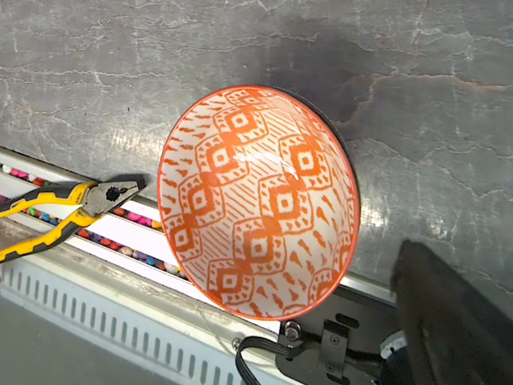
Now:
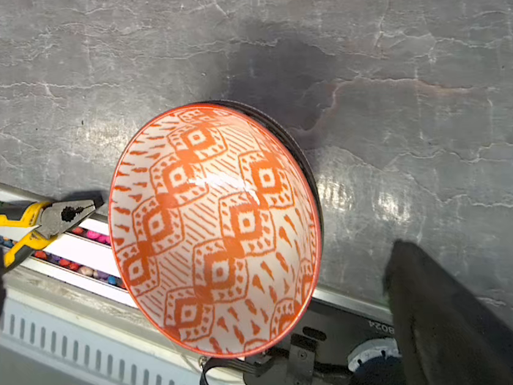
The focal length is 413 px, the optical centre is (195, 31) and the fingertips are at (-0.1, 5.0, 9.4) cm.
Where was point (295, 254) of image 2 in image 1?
[332, 231]
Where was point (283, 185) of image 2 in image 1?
[321, 167]
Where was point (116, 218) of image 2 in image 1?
[164, 189]
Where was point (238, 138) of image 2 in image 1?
[280, 121]
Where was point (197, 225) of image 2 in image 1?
[237, 204]
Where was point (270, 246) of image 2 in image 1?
[307, 225]
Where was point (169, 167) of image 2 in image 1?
[213, 148]
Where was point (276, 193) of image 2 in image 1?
[314, 175]
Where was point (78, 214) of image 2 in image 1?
[122, 194]
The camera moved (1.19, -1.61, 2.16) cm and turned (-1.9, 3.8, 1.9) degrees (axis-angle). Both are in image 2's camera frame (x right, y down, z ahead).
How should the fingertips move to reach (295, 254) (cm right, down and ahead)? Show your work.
In image 1: (332, 231)
Lens distortion: small
With the camera's turn undone = (332, 231) rotated by (1.9, -3.8, -1.9) degrees = (306, 207)
Disparity in y = 207 − 254 = -47 px
Pixels from centre = 207 − 31 = 176 px
Depth = (focal length × move down − pixels from centre × move ahead) ÷ disparity = (413 × (-1.61) − 176 × 2.16) ÷ (-47) = (-664.93 − 380.16) ÷ (-47) = -1045.09 ÷ (-47) = 22.2 cm
Right of the camera ≈ 5.4 cm
Down from the camera ≈ 11.3 cm
Offset = (right, down, depth) − fingertips = (5.4, 11.3, 22.2) − (-0.1, 5.0, 9.4) = (5.5, 6.3, 12.8) cm
Between the fingers? no
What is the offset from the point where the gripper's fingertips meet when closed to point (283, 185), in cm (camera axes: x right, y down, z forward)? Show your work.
In image 1: (321, 167)
Lens distortion: small
With the camera's turn undone = (321, 167) rotated by (1.9, -3.8, -1.9) degrees = (295, 146)
Disparity in y = 146 − 185 = -39 px
Pixels from centre = 146 − 31 = 115 px
Depth = (focal length × move down − pixels from centre × move ahead) ÷ disparity = (413 × (-1.61) − 115 × 2.16) ÷ (-39) = (-664.93 − 248.4) ÷ (-39) = -913.33 ÷ (-39) = 23.4 cm
Right of the camera ≈ 5.0 cm
Down from the camera ≈ 8.2 cm
Offset = (right, down, depth) − fingertips = (5.0, 8.2, 23.4) − (-0.1, 5.0, 9.4) = (5.1, 3.2, 14.0) cm
Between the fingers? no
